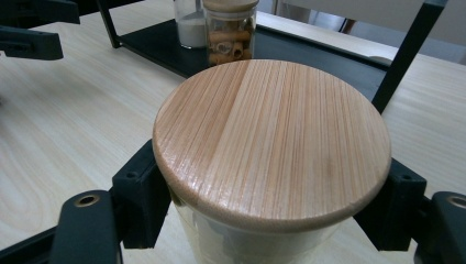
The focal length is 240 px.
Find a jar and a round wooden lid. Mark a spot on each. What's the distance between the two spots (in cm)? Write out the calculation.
Jar: pixel (230, 13), depth ≈ 29.6 cm
Round wooden lid: pixel (270, 140), depth ≈ 6.9 cm
Offset in the image plane ≈ 15.0 cm
Depth offset = 29.6 − 6.9 = 22.7 cm
Total distance = √(offset in the image plane² + depth offset²) = √(15.0² + 22.7²) = 27.2 cm
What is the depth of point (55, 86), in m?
0.355
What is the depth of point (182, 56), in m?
0.404
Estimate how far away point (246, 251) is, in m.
0.064
